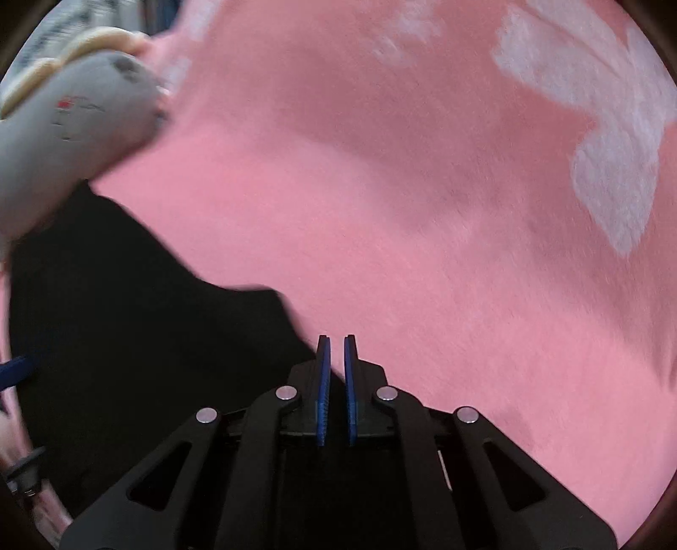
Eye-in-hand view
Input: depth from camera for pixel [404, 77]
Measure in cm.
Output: 16.4
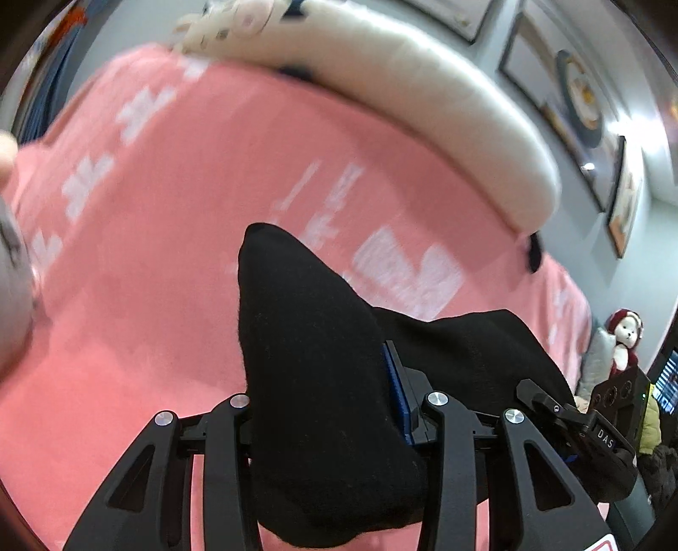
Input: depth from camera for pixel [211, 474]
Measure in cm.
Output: 4.8
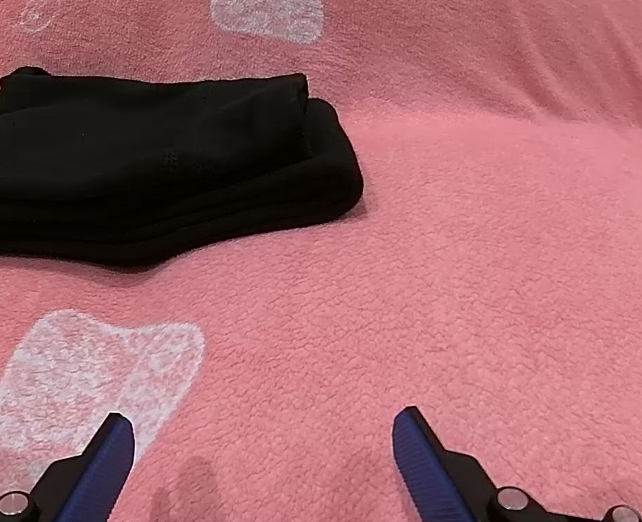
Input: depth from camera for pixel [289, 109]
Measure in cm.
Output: 22.0
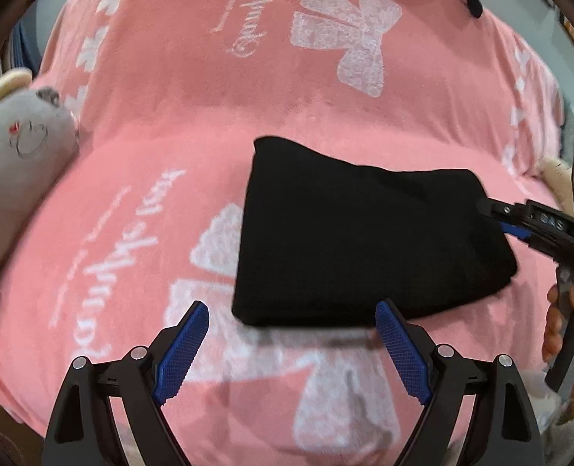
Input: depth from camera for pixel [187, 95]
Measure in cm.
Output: 36.9
